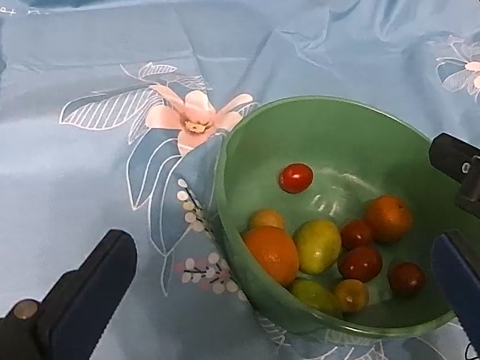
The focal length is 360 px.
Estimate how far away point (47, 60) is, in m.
0.338
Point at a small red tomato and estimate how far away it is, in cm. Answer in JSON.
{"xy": [407, 277], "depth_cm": 25.6}
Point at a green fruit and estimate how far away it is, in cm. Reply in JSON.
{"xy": [317, 238], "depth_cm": 24.9}
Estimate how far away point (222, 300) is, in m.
0.198
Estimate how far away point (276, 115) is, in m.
0.280
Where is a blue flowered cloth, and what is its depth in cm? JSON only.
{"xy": [18, 105], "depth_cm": 26.5}
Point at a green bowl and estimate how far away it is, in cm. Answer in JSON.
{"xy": [362, 154], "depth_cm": 32.9}
